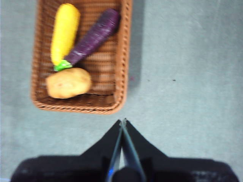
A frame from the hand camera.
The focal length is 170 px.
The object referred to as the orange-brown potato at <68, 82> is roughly 9.1 centimeters long.
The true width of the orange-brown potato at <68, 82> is 5.5 centimeters.
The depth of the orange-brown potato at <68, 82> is 32.3 centimeters.
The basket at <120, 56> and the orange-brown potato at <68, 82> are 10.9 centimeters apart.
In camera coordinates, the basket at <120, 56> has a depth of 32.3 centimeters.
